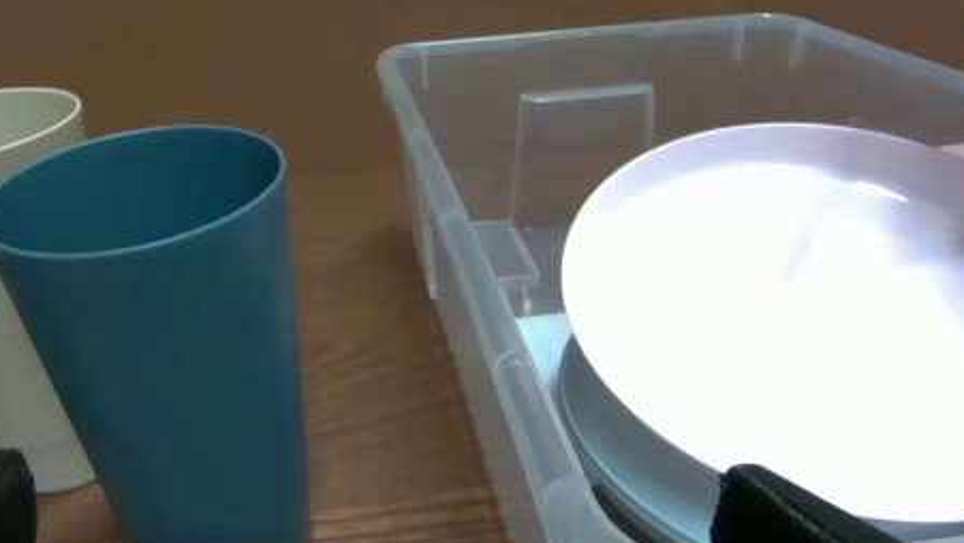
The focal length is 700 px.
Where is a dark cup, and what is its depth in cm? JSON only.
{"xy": [148, 219], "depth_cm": 25.5}
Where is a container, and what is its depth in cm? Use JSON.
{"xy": [529, 110], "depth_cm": 45.9}
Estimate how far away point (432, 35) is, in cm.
58.2
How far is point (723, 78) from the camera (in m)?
0.463
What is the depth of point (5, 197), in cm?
21.1
